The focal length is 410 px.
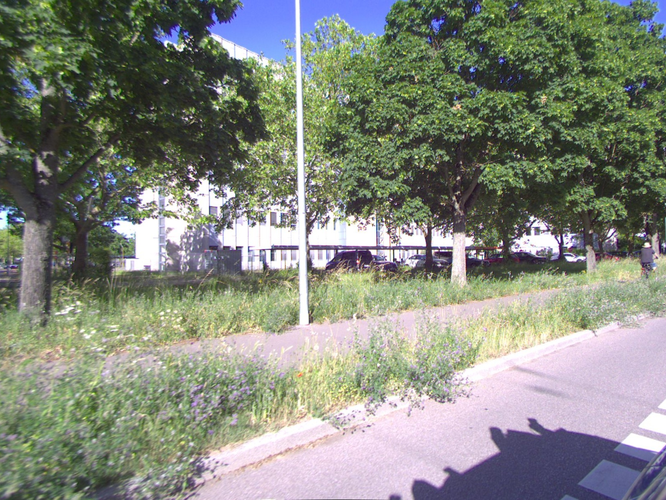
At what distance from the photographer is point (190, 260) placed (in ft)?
159

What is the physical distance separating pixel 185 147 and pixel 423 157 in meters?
5.99

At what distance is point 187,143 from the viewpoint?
7866 millimetres

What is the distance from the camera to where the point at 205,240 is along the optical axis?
1847 inches

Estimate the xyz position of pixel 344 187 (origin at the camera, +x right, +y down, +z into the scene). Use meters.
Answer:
(0.36, -1.76, 12.13)

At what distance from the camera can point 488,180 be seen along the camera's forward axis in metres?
10.9

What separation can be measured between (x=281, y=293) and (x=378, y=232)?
196ft

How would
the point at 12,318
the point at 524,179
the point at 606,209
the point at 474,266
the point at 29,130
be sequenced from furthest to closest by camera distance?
1. the point at 474,266
2. the point at 606,209
3. the point at 524,179
4. the point at 29,130
5. the point at 12,318

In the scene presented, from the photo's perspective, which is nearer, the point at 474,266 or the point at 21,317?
the point at 21,317

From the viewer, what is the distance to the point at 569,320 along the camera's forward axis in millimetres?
7830

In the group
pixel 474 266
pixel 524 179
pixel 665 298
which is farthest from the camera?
pixel 474 266

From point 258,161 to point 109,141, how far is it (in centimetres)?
1387

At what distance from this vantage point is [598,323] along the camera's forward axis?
727 cm

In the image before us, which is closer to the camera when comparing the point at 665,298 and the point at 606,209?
the point at 665,298

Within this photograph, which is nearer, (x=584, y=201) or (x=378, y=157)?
(x=378, y=157)

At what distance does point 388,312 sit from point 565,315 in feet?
11.7

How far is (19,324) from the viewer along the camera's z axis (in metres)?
6.34

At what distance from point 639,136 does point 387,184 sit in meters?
12.5

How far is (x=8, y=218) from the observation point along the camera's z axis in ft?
99.1

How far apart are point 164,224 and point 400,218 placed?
4609cm

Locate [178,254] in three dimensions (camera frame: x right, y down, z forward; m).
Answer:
(-18.60, 0.54, 50.34)

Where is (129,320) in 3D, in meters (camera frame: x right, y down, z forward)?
(-3.37, 1.13, 6.95)

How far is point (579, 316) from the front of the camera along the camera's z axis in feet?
24.8
